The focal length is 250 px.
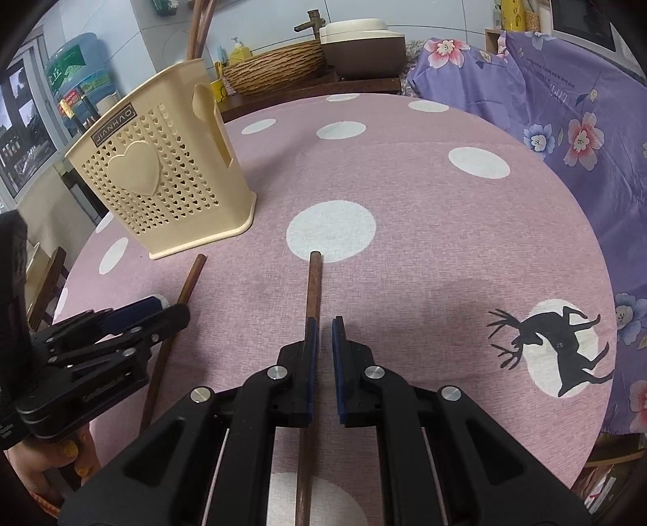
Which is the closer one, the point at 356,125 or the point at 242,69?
the point at 356,125

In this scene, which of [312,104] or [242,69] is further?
[242,69]

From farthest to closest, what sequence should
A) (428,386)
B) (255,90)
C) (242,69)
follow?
(255,90)
(242,69)
(428,386)

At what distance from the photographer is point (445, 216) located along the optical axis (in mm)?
179

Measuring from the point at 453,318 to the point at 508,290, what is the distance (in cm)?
4.6

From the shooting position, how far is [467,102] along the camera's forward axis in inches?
18.71

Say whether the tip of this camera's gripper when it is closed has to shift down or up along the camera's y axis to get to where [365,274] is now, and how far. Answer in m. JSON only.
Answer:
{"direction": "up", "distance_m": 0.028}

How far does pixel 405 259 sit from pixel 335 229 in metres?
0.06

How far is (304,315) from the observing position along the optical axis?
15.3 centimetres

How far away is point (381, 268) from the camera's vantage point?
0.16 m

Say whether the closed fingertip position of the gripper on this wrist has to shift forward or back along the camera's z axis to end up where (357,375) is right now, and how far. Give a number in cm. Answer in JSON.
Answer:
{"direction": "back", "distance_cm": 5.0}

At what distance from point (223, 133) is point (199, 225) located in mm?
85

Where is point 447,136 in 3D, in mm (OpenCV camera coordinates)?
(157, -159, 261)

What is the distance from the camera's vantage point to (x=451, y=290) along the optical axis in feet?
0.46

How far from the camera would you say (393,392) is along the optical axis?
65mm

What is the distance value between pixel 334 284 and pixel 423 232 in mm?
77

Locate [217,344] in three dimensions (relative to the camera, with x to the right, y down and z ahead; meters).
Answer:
(-0.072, 0.057, 0.151)

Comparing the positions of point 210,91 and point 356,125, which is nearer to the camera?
point 210,91

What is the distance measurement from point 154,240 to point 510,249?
1.048ft

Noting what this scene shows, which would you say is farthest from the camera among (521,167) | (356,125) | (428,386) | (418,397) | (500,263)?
(356,125)

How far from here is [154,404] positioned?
4.97 inches

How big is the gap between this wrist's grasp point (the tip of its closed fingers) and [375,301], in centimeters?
3.8

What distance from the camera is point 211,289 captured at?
183mm

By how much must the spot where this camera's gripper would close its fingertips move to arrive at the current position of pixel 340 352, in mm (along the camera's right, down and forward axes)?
(5, -1, -38)

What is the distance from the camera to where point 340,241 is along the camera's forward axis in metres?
0.18

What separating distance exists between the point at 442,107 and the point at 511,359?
1.318 feet

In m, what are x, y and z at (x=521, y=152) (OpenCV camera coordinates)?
(0.250, -0.137, 0.217)
